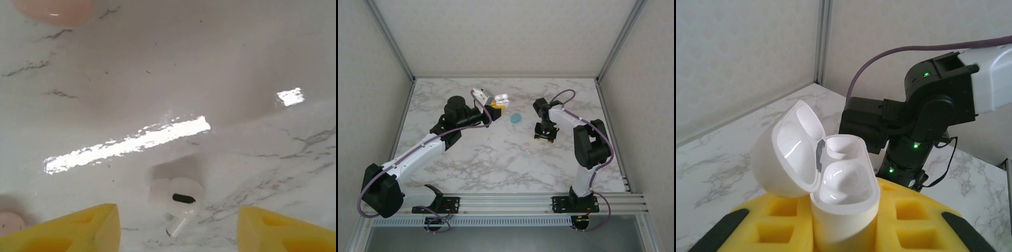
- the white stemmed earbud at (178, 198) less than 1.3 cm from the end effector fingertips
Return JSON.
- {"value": false}
